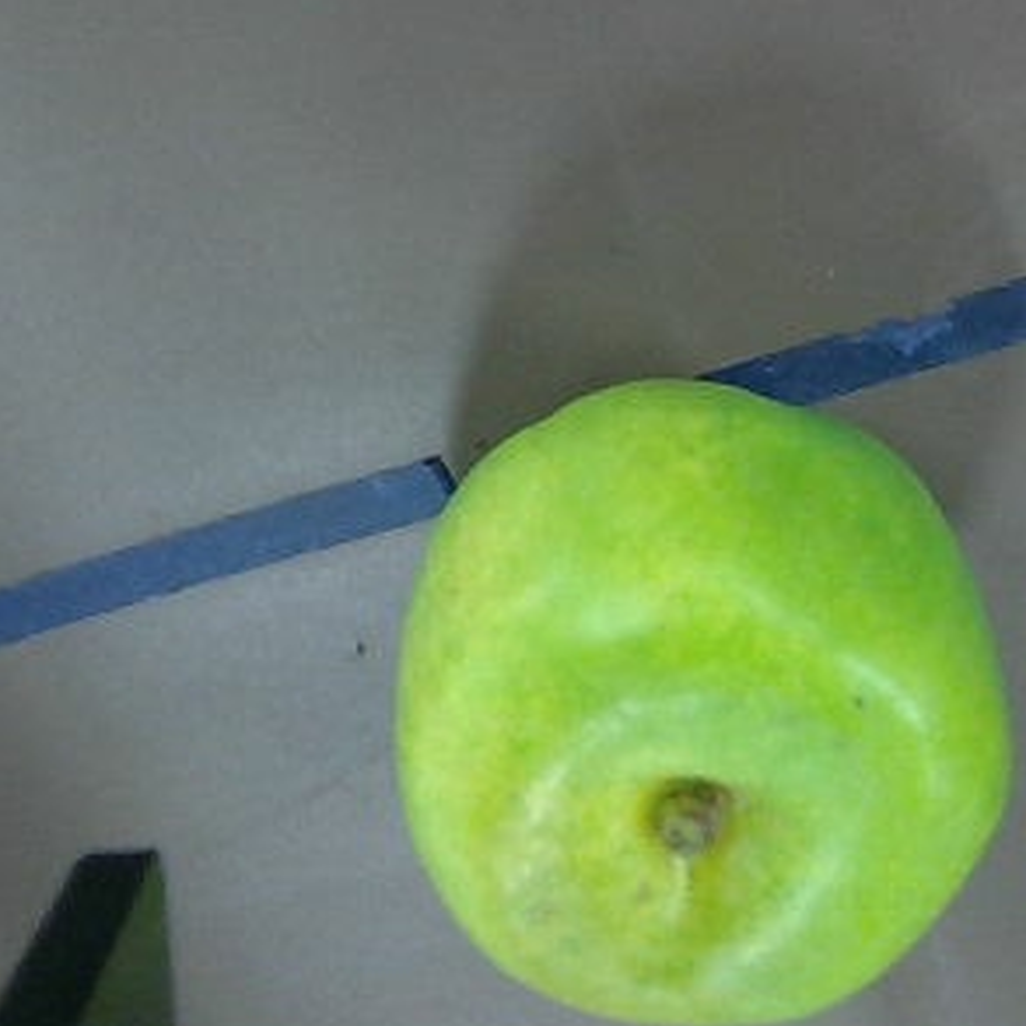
In reality, the apple seen at column 702, row 712 is 7.3 cm wide.
